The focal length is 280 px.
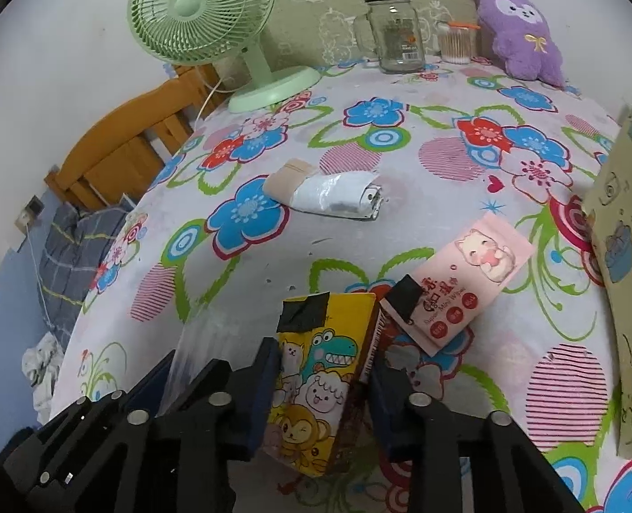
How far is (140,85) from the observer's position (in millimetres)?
495

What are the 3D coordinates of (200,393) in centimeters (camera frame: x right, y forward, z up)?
(-5.0, 10.1, -5.8)

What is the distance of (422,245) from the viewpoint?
15.4 cm

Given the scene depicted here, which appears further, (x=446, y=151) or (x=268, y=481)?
(x=446, y=151)

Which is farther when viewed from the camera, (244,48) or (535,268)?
(244,48)

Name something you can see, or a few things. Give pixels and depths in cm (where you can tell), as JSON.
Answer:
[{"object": "pink tissue packet", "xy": [470, 279], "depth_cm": 12.2}, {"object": "yellow cartoon-print box", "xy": [317, 329], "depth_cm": 10.9}, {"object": "green fan", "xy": [200, 10]}, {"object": "glass jar", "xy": [396, 32]}, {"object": "purple plush", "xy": [520, 37]}]

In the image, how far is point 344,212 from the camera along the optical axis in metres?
0.18

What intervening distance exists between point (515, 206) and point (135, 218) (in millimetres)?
392

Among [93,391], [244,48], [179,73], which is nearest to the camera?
[93,391]

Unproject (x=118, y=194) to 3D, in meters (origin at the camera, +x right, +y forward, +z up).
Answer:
(-0.703, 0.789, 0.235)

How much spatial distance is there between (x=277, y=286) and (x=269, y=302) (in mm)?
11

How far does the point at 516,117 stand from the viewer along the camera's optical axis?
0.21m

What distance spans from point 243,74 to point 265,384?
0.62 meters

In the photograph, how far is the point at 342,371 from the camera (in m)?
0.09

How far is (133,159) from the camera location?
66.5 centimetres

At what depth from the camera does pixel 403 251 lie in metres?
0.15

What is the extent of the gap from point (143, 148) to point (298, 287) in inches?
29.72

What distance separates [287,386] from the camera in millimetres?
101
